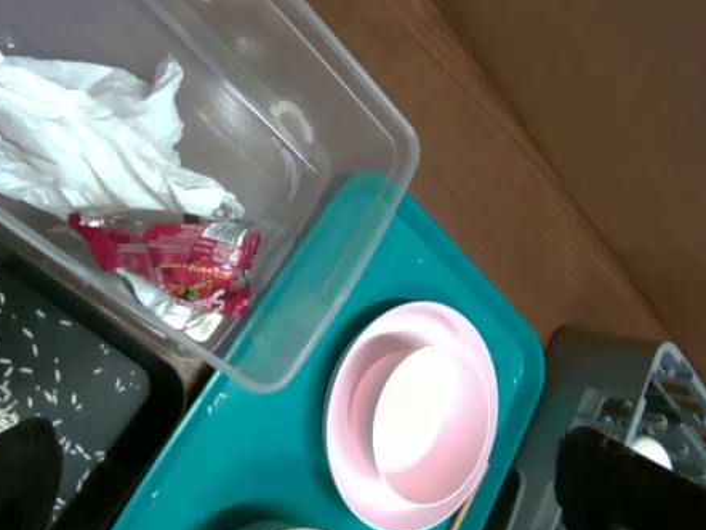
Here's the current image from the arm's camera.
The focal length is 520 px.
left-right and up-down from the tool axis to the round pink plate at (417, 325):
8.8 cm to the right and 16.6 cm down.
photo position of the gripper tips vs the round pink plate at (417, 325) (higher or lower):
Lower.
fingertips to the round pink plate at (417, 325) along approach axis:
29.7 cm.
